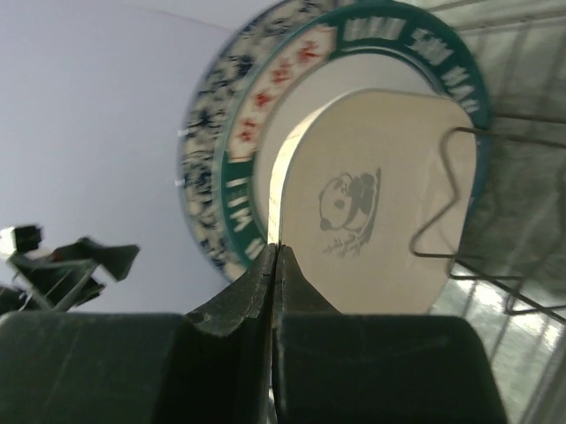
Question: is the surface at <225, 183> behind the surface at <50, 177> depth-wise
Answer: no

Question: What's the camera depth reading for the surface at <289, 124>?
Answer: Maybe 206 mm.

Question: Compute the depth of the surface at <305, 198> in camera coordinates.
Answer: 164 mm or so.

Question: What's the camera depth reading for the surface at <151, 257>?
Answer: I'd estimate 913 mm.

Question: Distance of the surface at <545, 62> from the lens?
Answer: It's about 232 mm away.

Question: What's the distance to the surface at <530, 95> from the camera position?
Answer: It's roughly 240 mm from the lens.

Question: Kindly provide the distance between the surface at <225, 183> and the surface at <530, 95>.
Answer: The distance is about 218 mm.

